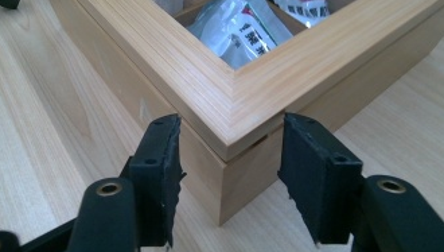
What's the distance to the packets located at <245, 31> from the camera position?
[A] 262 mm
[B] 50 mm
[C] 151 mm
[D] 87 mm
[C]
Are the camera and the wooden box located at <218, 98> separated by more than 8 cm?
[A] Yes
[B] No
[A]
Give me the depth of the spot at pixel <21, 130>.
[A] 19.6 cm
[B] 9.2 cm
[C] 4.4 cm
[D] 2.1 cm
[A]
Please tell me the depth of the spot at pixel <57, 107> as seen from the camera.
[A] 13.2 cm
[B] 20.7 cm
[B]
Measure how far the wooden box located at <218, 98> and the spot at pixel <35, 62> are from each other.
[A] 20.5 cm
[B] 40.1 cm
[A]
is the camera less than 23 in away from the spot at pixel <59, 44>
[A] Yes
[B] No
[A]
